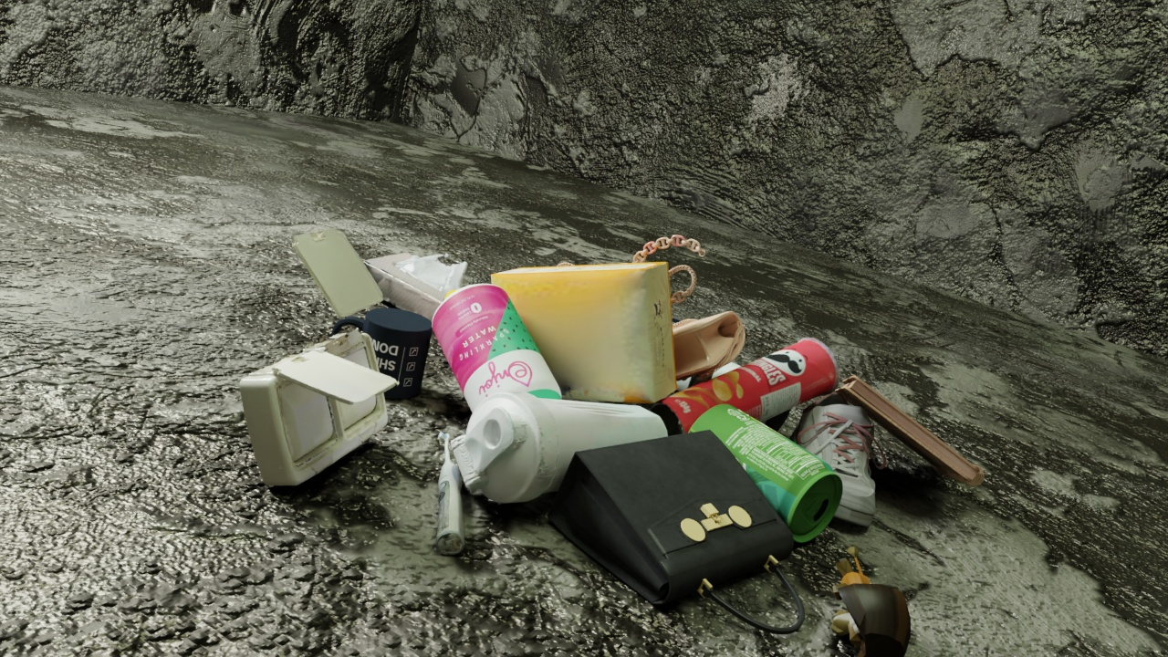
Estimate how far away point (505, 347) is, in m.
0.813
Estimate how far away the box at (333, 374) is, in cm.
68.7
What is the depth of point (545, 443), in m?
0.718
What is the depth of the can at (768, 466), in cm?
82.4
